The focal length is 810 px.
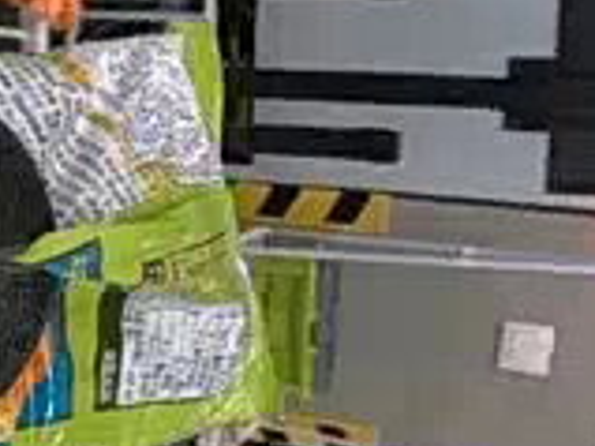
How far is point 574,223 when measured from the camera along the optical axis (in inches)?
77.70

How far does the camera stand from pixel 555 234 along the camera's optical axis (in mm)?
1987

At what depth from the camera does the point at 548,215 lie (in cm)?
199.1

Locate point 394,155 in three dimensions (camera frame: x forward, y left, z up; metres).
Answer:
(1.547, -0.187, 0.127)

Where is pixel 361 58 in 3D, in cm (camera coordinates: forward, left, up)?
(199.7, -15.8, 40.1)

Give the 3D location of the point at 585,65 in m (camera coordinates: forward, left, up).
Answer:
(1.228, -0.440, 0.239)

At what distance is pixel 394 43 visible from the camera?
197.7 cm

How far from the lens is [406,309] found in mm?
2085

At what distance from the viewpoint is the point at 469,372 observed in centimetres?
206.6

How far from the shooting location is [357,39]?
1.998m

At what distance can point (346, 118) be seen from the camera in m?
2.063

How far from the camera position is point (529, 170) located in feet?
6.795
